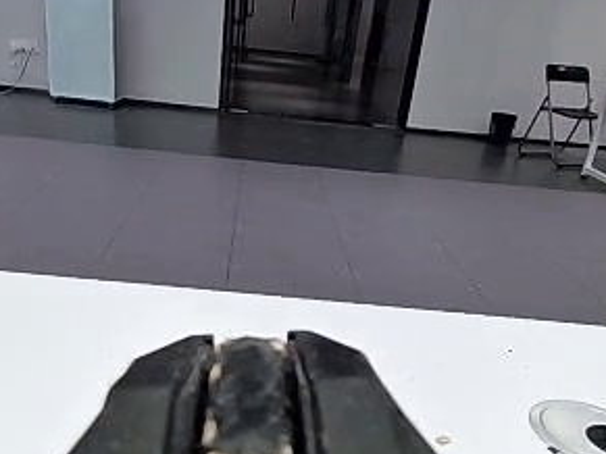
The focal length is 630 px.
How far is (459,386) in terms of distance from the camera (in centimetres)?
34.5

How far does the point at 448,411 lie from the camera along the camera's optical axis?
32.0cm

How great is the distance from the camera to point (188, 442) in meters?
0.067

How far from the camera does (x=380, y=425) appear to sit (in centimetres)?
6.7

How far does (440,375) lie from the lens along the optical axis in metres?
0.353

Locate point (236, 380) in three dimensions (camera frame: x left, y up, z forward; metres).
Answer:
(0.009, -0.019, 0.078)

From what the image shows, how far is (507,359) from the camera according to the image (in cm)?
38.2

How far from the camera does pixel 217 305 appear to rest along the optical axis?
40.8 cm

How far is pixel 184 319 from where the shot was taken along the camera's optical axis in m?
0.381

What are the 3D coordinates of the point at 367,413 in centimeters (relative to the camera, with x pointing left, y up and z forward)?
(-0.7, -2.1, 6.9)

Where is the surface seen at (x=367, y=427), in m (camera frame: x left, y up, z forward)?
(-0.007, -0.022, 0.067)

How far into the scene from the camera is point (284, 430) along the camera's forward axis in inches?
2.73
